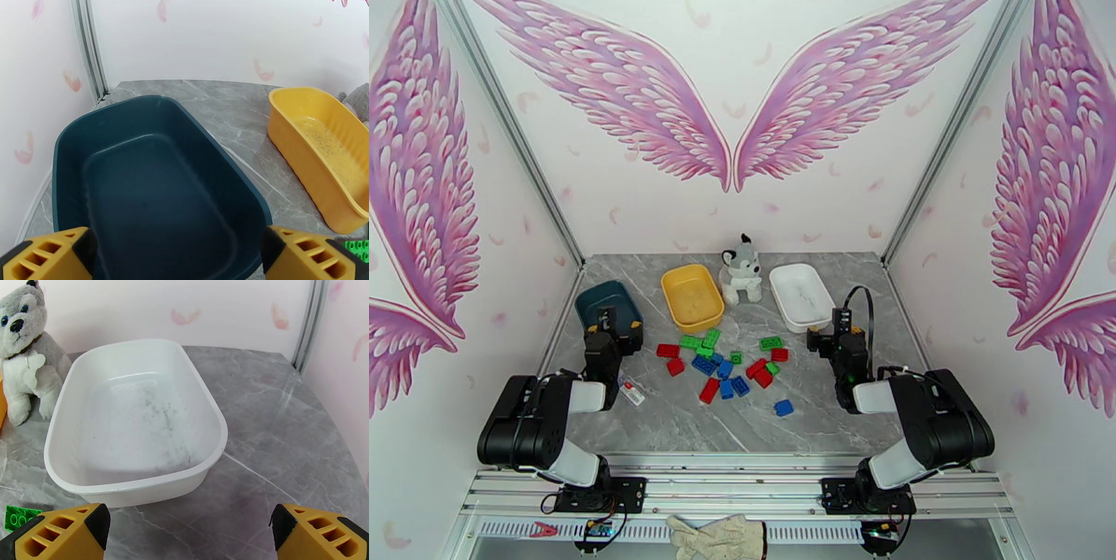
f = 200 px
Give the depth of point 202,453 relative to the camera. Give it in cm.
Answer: Roughly 20.5 centimetres
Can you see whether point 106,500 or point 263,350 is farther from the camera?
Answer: Point 263,350
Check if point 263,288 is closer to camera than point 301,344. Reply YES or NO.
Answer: YES
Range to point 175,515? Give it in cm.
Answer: Roughly 16.7 centimetres
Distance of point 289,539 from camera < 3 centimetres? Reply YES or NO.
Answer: NO
